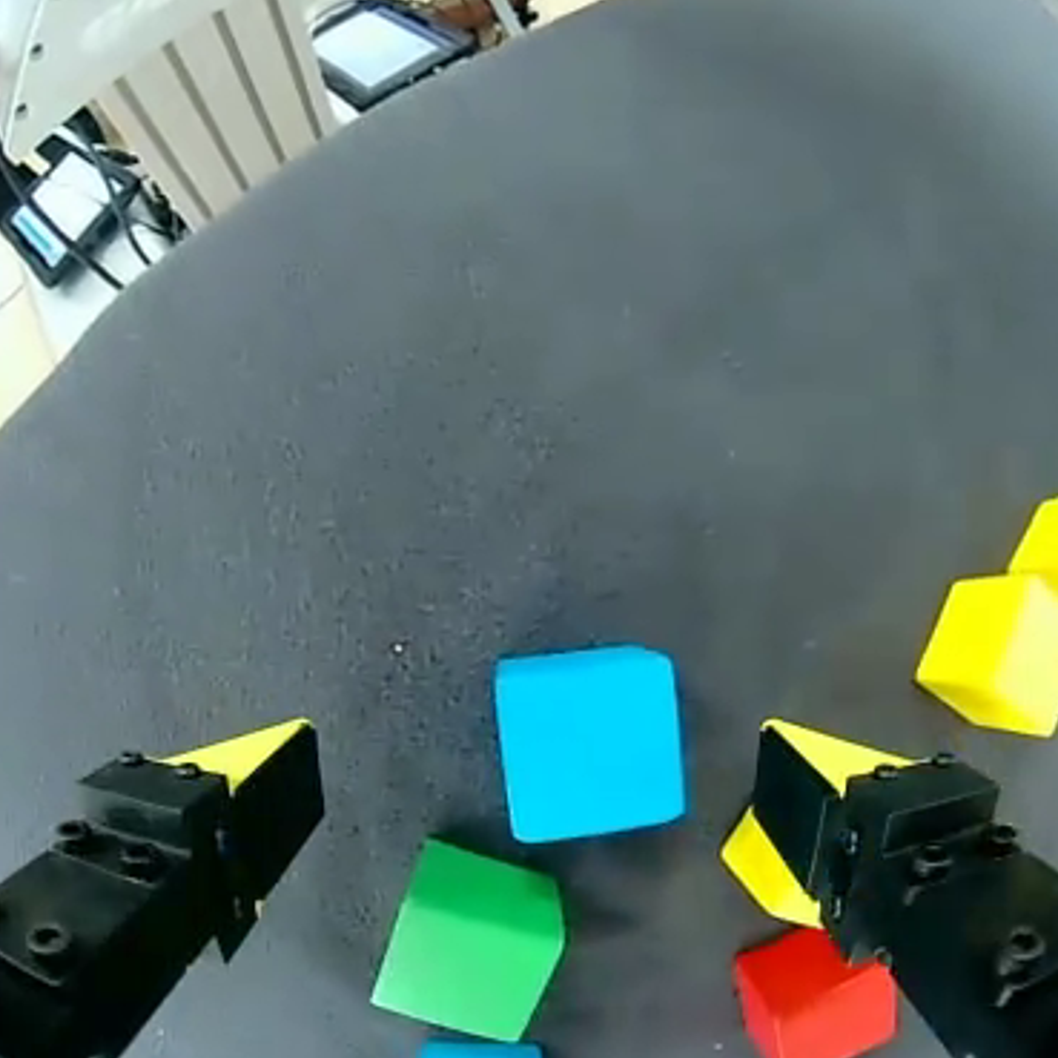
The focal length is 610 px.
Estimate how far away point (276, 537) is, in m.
0.125
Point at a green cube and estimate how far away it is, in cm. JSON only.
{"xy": [468, 939], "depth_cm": 8.6}
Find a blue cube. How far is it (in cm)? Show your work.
Position in the image: (589, 741)
Endpoints: (500, 753), (680, 733)
Size in pixels = √((680 - 500)² + (753 - 733)²) = 181 px
Real size ≈ 2.9 cm
Depth = focal length × real size / size in pixels = 610 × 2.9 / 181 = 9.8 cm
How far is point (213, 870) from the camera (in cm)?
6.5
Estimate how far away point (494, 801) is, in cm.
12.0
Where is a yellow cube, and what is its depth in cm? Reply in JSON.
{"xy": [761, 864], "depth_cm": 10.4}
